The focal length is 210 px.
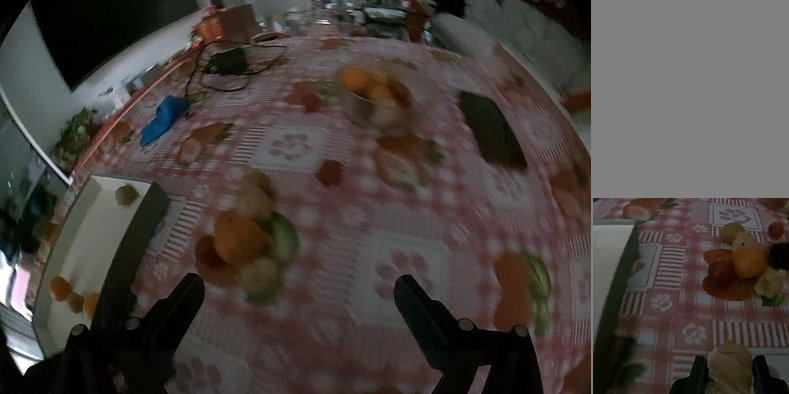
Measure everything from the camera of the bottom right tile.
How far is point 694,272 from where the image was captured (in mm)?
207

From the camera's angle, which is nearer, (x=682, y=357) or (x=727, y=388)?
(x=727, y=388)

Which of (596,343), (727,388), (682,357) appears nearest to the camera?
(727,388)

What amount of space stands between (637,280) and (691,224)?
0.369 feet

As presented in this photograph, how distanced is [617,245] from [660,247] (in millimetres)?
50

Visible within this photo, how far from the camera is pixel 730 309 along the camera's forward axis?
182mm

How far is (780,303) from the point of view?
188 mm

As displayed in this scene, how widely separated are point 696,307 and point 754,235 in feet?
0.468

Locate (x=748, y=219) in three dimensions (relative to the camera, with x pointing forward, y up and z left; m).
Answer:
(0.285, 0.112, -0.080)

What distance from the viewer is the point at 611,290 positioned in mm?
150

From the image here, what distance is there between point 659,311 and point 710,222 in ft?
0.511

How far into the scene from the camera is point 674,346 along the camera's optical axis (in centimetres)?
15.6

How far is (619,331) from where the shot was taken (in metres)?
0.161

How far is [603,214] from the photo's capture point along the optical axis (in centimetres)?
27.8

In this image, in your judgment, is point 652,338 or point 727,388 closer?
point 727,388

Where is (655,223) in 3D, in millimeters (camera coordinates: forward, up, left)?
(262, 94, 49)

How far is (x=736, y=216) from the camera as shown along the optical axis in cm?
28.7

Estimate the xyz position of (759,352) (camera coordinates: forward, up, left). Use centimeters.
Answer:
(15.6, -4.5, -5.4)

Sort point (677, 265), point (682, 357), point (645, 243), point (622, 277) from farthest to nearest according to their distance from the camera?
point (645, 243), point (677, 265), point (622, 277), point (682, 357)

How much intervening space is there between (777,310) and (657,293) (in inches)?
4.35

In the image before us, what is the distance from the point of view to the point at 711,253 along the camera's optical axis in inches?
8.97

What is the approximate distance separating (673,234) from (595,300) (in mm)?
121
